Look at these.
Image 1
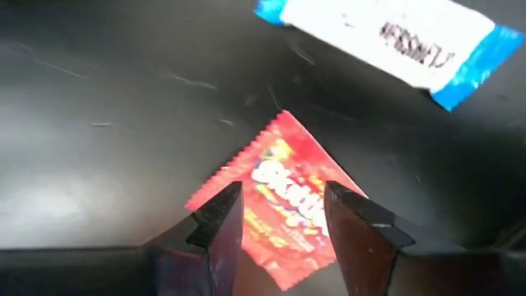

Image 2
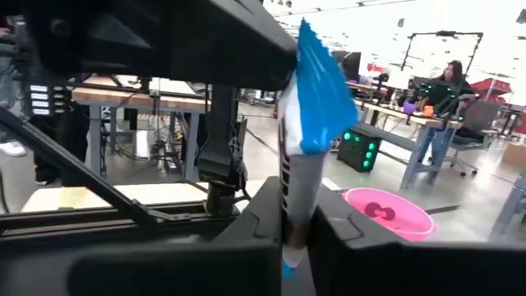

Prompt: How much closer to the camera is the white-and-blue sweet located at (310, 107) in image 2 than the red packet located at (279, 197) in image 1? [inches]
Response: 3.1

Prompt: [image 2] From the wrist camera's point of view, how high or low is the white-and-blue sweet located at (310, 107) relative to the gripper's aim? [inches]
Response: up: 1.7

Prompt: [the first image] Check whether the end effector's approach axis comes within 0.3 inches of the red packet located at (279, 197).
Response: nope

